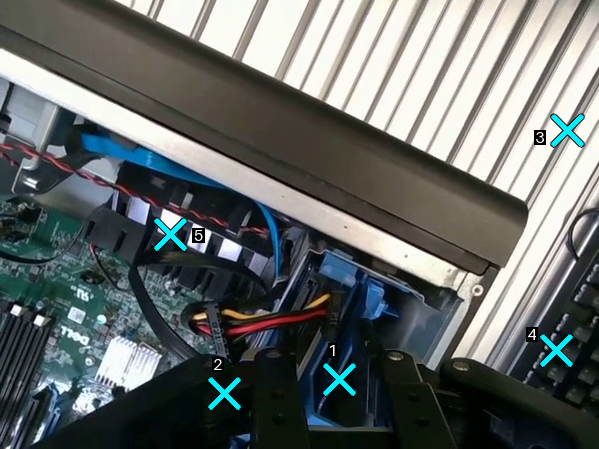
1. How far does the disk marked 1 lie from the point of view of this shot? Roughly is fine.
0.20 metres
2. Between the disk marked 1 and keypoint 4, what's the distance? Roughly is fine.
0.21 metres
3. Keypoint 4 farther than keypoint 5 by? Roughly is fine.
0.07 metres
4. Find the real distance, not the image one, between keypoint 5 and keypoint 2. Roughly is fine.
0.15 metres
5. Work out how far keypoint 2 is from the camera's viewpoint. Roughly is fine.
0.09 metres
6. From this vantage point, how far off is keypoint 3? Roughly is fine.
0.31 metres
